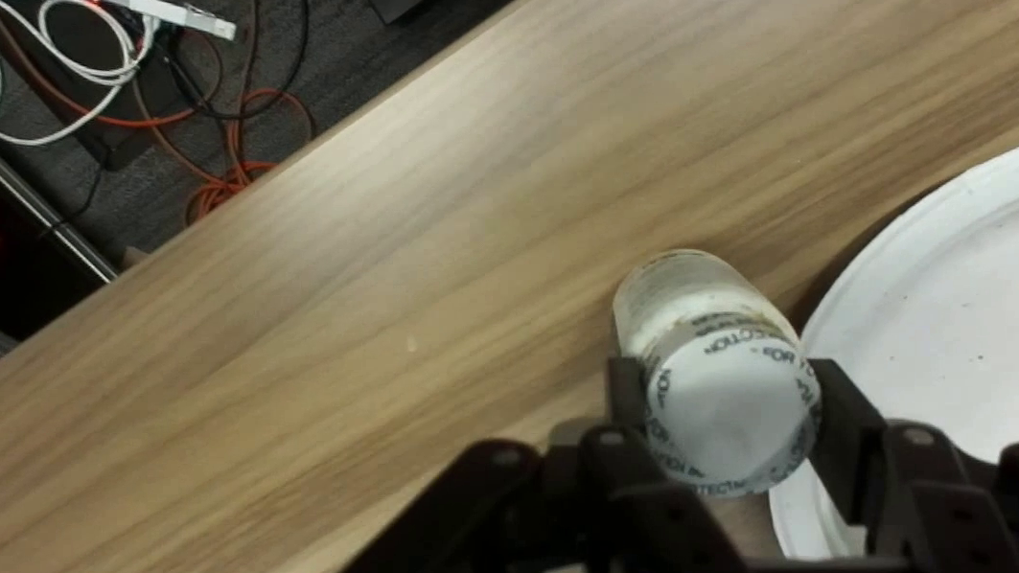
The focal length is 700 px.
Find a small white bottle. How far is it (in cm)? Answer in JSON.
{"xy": [709, 334], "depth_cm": 14.9}
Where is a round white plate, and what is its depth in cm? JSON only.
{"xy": [964, 325], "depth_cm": 25.0}
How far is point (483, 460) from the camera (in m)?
0.116
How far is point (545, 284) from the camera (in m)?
0.244
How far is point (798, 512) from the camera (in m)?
0.249
